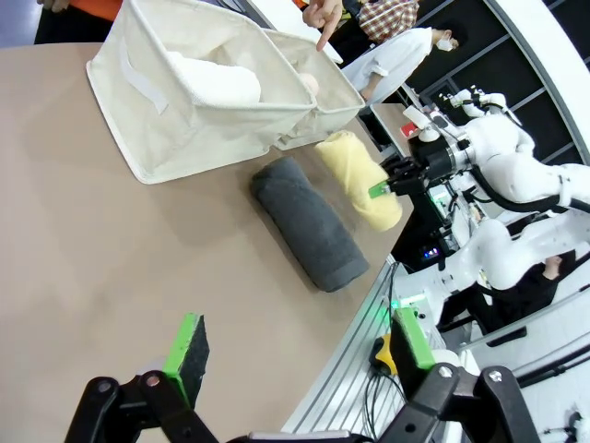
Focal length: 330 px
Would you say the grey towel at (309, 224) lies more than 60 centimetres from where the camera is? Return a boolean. False
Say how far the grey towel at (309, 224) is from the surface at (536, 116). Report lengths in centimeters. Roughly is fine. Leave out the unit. 417
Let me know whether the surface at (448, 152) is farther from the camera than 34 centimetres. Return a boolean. True
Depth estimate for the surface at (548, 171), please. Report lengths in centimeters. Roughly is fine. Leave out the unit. 48
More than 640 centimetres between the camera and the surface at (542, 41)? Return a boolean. False
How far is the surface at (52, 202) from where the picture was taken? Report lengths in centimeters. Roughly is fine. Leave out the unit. 27
